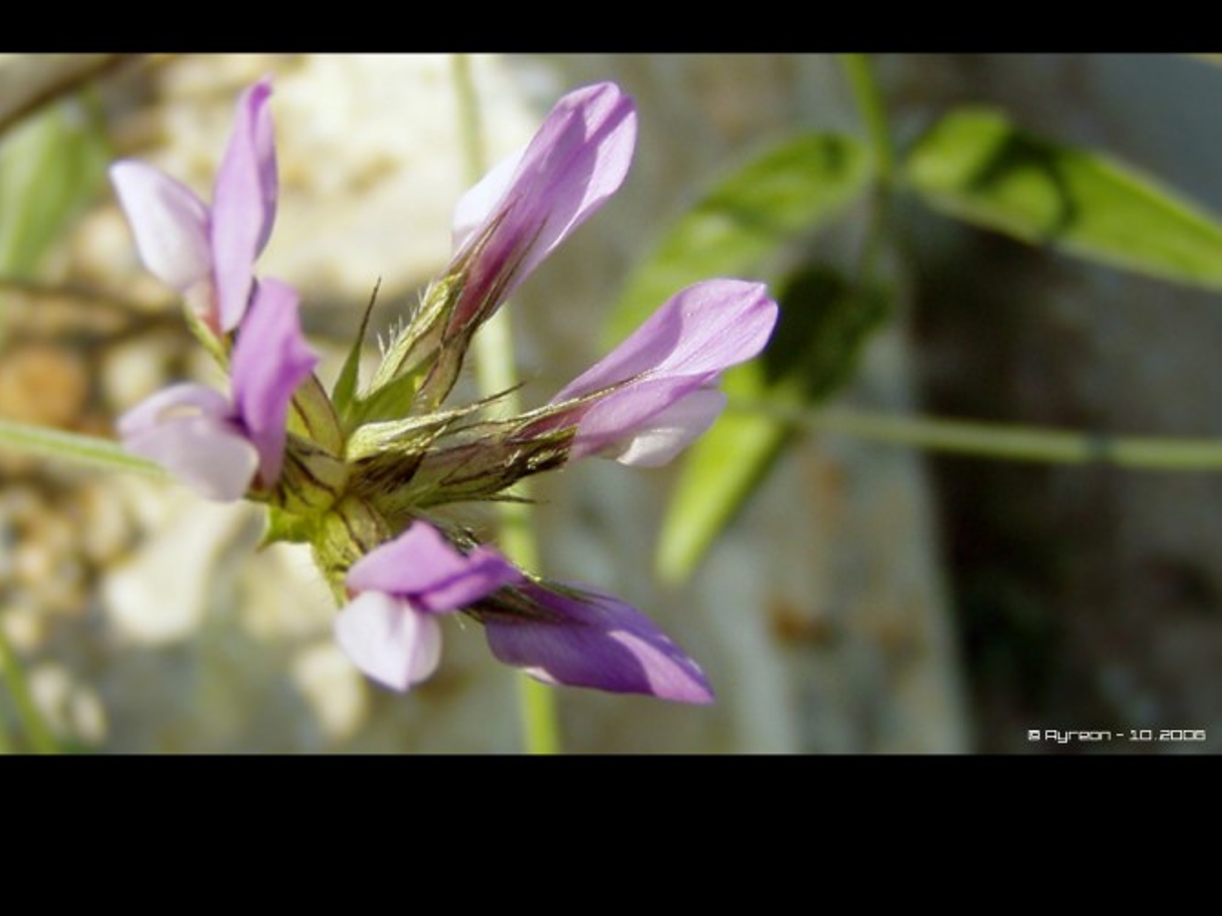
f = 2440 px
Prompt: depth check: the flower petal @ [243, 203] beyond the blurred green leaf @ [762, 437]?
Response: nope

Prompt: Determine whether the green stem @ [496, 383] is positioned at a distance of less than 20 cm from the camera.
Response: yep

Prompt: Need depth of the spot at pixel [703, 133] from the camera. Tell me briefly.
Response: 27.8 cm, roughly.

